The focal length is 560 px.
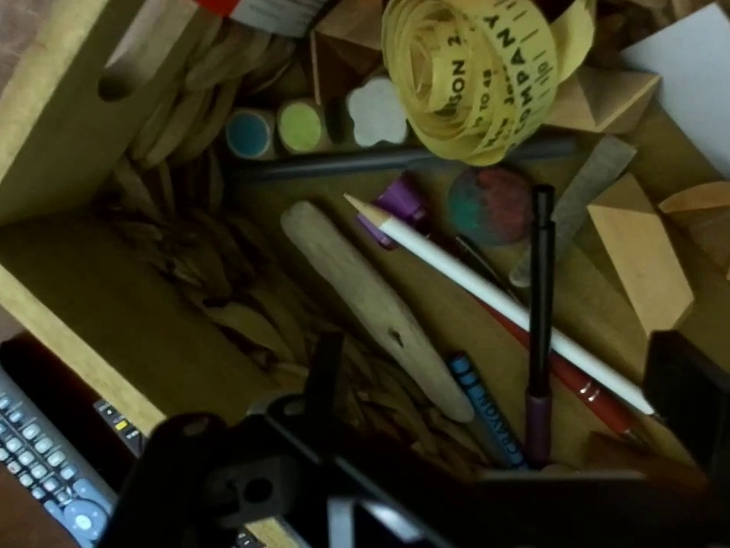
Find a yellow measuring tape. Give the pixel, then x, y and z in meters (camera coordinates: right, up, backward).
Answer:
(474, 76), at (0.034, 0.062, -0.173)

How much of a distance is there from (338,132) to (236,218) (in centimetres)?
6.0

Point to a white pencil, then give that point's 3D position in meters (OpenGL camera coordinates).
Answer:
(452, 267), at (0.036, 0.003, -0.229)

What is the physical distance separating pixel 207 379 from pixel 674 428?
138mm

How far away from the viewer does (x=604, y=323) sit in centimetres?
23.3

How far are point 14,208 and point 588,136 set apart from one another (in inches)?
7.60

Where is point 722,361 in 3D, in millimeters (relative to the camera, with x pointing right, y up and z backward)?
(150, -37, -227)

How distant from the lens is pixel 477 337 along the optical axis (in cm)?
24.9

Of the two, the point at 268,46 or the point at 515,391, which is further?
the point at 515,391

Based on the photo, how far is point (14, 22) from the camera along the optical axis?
259 millimetres

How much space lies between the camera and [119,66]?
158 mm

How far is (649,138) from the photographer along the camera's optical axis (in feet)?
0.678

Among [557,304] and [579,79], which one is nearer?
[579,79]

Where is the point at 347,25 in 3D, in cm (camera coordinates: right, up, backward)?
(-0.6, 8.9, -20.1)

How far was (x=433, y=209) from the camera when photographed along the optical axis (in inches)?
9.20

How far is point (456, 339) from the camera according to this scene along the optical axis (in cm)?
25.1

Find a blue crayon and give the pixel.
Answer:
(486, 410)

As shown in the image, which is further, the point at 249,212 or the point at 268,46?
the point at 249,212

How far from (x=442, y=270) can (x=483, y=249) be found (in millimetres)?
21

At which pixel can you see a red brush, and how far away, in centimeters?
(581, 381), 23.6 centimeters

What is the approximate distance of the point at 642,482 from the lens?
92 millimetres

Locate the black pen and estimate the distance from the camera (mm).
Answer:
(541, 281), 211 mm
